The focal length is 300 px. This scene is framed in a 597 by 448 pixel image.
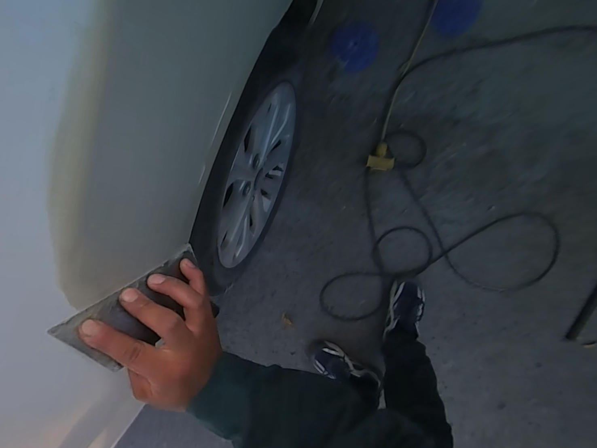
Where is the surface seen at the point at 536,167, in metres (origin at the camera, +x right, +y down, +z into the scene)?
(0.752, -0.178, 0.943)

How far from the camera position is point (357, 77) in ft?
3.115

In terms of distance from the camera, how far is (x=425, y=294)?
3.213 feet

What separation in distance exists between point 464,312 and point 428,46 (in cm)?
85.2

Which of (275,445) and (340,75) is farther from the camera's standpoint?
(340,75)

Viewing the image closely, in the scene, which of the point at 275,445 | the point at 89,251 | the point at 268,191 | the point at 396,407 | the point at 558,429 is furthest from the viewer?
the point at 558,429

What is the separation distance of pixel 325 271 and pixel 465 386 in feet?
1.922

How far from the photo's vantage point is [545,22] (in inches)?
34.80

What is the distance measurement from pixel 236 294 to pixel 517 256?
950 millimetres

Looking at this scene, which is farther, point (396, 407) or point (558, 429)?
point (558, 429)

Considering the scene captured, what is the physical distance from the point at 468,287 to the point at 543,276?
0.247m

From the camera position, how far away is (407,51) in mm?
906

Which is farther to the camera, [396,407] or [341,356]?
[341,356]

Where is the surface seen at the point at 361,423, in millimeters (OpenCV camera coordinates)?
(65, 206, 308)

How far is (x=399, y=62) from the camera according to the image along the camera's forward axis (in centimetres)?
92.0

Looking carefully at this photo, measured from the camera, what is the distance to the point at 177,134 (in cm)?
26.7

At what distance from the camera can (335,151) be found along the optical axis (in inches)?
38.72

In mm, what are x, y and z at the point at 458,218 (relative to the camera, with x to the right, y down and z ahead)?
(524, -18, 981)

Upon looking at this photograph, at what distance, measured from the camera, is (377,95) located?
958 mm

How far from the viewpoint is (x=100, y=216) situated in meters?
0.232

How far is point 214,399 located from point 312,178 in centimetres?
79.1

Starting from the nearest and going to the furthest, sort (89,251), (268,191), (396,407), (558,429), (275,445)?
(89,251) < (275,445) < (396,407) < (268,191) < (558,429)

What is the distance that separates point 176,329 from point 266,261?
76.9cm
